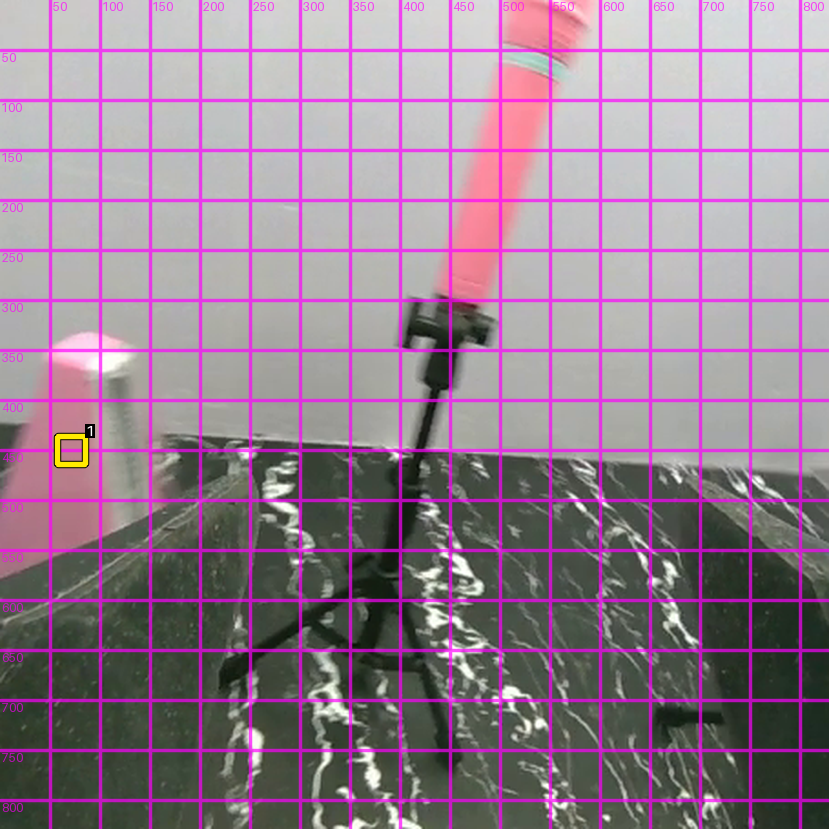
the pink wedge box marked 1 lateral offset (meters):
left: 0.230
